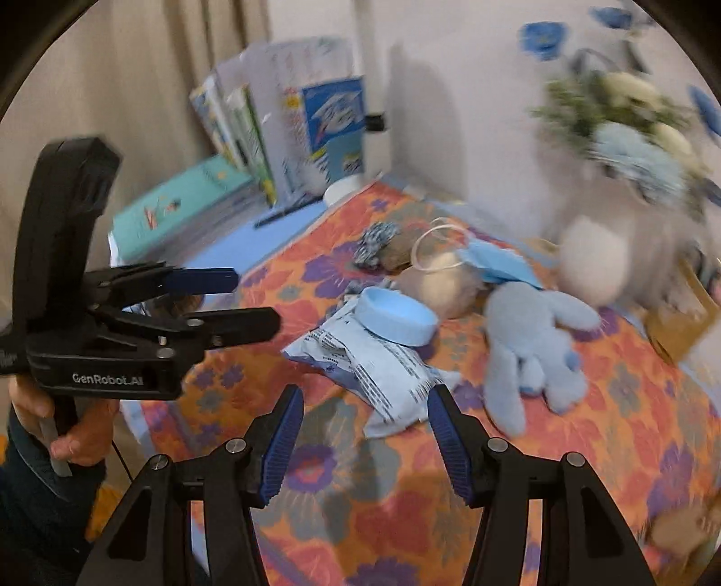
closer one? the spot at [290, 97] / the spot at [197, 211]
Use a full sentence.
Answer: For the spot at [290, 97] versus the spot at [197, 211], closer to the camera is the spot at [290, 97].
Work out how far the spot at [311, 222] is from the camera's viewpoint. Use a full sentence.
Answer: The z-distance from the camera to the spot at [311, 222] is 38.6 centimeters.
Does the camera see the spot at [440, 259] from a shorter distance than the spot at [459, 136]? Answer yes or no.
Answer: yes
